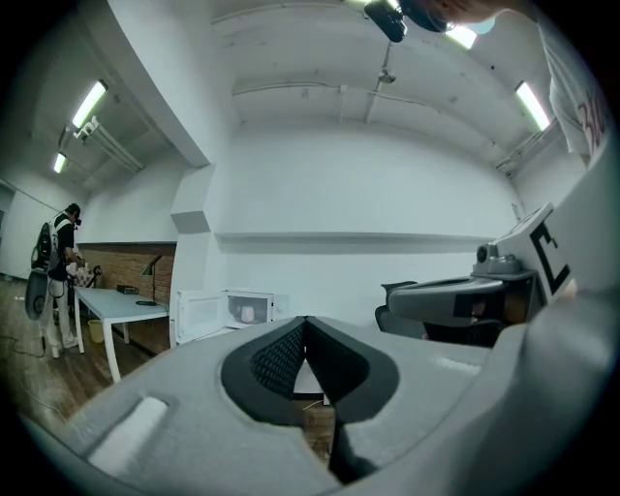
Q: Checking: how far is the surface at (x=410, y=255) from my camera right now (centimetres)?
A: 126 centimetres.
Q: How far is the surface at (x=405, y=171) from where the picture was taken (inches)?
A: 53 inches.
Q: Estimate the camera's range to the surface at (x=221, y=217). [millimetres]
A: 1227 millimetres.
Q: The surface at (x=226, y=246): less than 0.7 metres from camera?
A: No.
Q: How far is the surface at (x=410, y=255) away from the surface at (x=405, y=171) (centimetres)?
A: 92 centimetres.
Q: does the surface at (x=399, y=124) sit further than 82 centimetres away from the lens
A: Yes.
